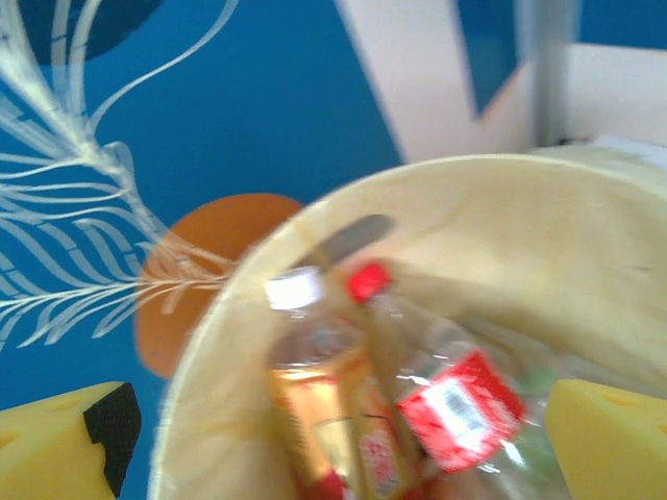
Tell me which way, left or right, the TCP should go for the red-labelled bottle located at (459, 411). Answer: Right
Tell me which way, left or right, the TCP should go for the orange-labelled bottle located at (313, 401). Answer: Left
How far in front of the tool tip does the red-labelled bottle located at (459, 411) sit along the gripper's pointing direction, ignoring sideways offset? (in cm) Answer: Approx. 9.3cm
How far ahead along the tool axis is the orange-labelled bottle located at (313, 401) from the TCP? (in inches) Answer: Approx. 3.7in
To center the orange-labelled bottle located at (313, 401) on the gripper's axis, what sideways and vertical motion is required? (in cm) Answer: Left: 1.4cm / down: 9.7cm
